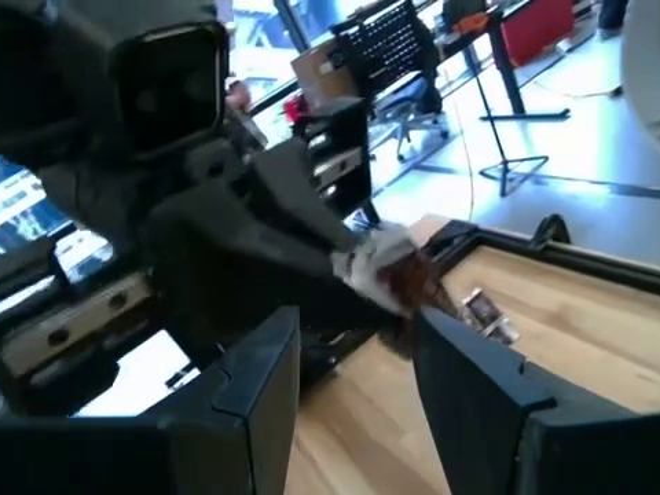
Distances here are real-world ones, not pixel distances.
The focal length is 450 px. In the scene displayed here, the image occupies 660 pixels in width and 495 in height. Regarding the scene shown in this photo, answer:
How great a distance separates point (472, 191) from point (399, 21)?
111.3 cm

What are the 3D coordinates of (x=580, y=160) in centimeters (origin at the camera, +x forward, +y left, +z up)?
(254.8, -142.7, 49.7)

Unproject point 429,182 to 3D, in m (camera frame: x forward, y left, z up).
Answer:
(3.275, -0.728, 0.477)

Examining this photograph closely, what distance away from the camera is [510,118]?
3.513 metres

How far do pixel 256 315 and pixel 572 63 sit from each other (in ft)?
14.661

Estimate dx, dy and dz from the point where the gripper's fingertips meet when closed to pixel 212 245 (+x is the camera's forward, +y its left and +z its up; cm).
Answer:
(3.7, 4.7, 1.9)

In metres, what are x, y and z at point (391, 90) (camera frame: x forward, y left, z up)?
(2.562, -0.351, 0.904)

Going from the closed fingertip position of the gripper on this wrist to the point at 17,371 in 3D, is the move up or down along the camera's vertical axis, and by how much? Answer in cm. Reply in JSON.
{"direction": "down", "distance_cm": 1.8}

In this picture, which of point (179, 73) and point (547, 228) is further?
point (547, 228)

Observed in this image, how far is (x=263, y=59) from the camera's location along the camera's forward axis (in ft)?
11.175

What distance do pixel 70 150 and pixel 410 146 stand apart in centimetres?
391.1

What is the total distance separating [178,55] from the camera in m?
0.155

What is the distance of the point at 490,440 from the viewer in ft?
0.224

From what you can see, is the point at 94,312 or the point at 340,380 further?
the point at 340,380

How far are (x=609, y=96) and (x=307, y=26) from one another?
2.208 meters

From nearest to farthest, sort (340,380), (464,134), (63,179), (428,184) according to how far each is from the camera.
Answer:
(63,179) → (340,380) → (428,184) → (464,134)

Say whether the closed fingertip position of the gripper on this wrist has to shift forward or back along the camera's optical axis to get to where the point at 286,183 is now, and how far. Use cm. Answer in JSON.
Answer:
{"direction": "forward", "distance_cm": 5.7}

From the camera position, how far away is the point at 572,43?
394.8 cm

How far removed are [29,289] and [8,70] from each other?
0.306ft

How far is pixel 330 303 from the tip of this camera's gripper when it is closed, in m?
0.032

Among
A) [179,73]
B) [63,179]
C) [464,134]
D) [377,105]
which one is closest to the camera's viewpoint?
[179,73]

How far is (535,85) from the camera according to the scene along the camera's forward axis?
3.694 m

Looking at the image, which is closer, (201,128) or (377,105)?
(201,128)

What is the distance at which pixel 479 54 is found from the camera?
11.779ft

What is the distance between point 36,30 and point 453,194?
2937 millimetres

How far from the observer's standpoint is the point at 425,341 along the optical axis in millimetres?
94

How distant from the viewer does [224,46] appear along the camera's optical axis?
0.168 metres
